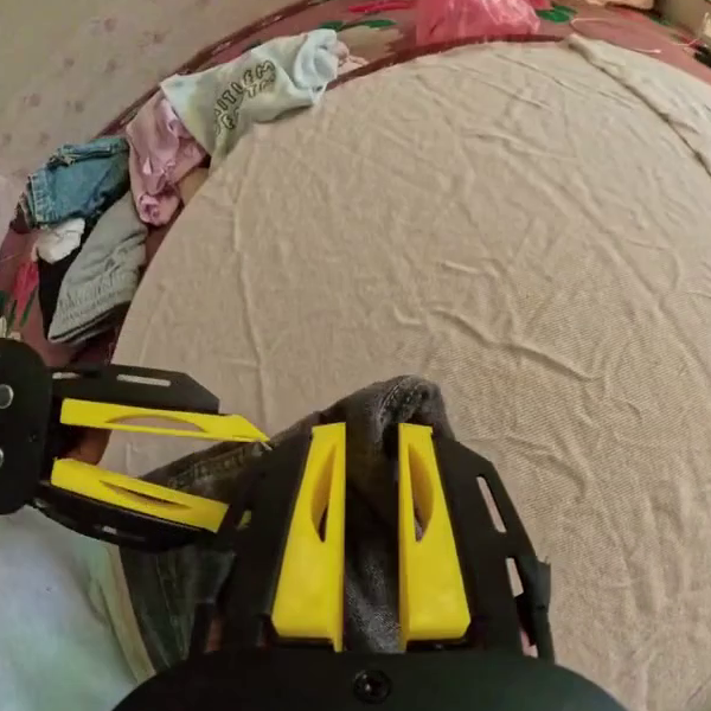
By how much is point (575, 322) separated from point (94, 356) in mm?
678

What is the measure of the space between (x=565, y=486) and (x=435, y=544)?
0.470 feet

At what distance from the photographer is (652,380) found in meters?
0.162

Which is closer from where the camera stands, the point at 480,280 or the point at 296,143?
the point at 480,280

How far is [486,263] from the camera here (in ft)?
0.737

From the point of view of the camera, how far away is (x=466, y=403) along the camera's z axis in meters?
0.196

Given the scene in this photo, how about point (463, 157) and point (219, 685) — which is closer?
point (219, 685)

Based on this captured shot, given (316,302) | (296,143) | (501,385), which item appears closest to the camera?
(501,385)

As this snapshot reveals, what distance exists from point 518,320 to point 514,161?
158mm

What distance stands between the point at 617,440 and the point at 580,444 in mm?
26

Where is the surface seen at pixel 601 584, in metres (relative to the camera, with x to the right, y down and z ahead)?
(0.148, 0.126, 0.130)

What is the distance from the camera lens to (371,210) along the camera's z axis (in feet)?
0.900

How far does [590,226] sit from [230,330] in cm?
30.0

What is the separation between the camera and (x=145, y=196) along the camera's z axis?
0.513 metres

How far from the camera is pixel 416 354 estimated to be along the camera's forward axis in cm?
21.8

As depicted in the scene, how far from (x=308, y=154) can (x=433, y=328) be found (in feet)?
0.823

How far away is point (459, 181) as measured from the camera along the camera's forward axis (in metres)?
0.258

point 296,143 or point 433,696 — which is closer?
point 433,696

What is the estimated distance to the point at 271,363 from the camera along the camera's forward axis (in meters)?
0.253

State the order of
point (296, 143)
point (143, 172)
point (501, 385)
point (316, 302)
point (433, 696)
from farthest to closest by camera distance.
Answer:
1. point (143, 172)
2. point (296, 143)
3. point (316, 302)
4. point (501, 385)
5. point (433, 696)

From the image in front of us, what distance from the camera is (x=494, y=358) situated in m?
0.200

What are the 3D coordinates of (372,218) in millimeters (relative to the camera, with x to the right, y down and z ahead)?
(13, -114, 270)

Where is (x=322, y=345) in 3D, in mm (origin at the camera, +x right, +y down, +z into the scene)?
(-24, -8, 243)
